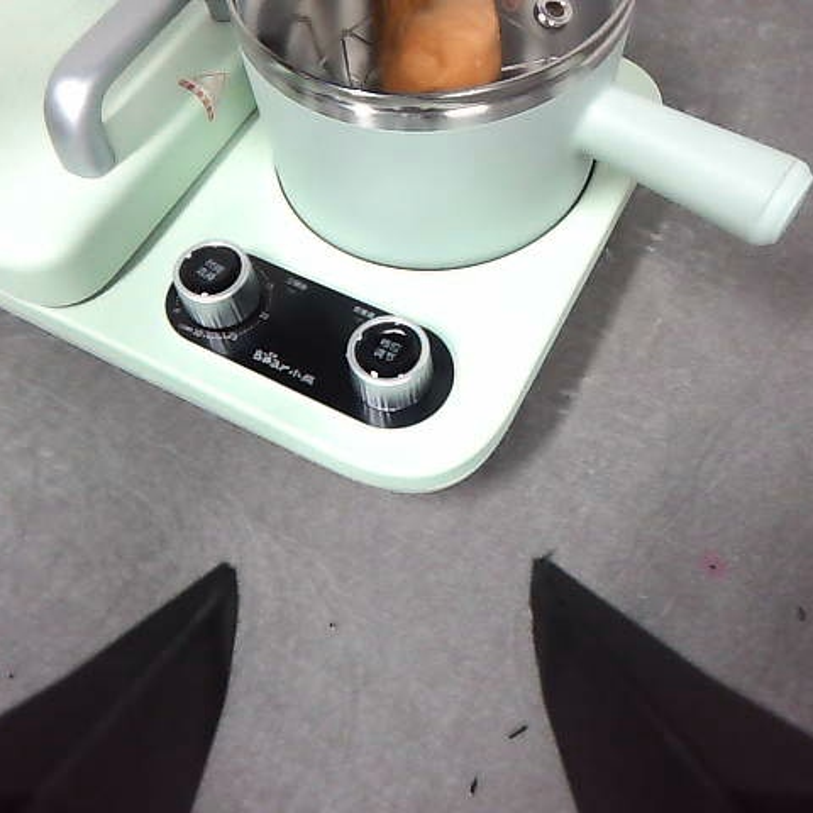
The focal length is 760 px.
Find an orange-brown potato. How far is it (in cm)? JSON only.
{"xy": [436, 43], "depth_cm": 29.2}
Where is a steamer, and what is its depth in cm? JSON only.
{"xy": [436, 168], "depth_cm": 28.1}
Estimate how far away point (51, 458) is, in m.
0.37
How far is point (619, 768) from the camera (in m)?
0.09
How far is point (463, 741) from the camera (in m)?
0.30
